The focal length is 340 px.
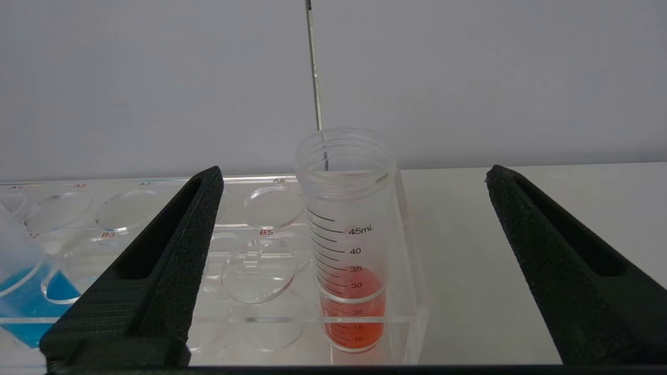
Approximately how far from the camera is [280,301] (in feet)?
0.673

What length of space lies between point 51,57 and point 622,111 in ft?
1.500

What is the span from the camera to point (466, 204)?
10.91 inches

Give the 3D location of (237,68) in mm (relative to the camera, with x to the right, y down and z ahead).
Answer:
(-71, -90, 258)

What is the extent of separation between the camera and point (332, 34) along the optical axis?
0.242m

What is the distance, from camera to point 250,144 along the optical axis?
29.8 centimetres

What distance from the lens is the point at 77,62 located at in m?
0.257

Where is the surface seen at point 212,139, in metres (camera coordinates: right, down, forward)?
(-0.103, -0.040, 0.296)

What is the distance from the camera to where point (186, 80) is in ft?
0.868

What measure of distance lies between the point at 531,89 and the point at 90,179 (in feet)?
1.328

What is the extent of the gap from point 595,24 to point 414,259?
21.0 cm

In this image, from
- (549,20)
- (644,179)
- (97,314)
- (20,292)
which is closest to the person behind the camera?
(97,314)

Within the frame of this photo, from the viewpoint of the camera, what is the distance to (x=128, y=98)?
10.80 inches

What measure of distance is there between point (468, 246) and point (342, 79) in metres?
0.158

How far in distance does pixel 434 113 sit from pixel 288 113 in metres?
0.121

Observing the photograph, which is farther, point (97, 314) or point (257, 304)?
point (257, 304)

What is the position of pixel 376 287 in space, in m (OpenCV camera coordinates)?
(0.017, 0.038, 0.123)

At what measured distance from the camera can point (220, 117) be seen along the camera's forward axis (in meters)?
0.284

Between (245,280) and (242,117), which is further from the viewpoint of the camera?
(242,117)

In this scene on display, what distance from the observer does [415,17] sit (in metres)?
0.234

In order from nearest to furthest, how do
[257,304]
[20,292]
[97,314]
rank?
[97,314]
[20,292]
[257,304]

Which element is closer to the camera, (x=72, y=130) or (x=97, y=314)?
(x=97, y=314)

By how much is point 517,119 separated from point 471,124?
0.038 meters
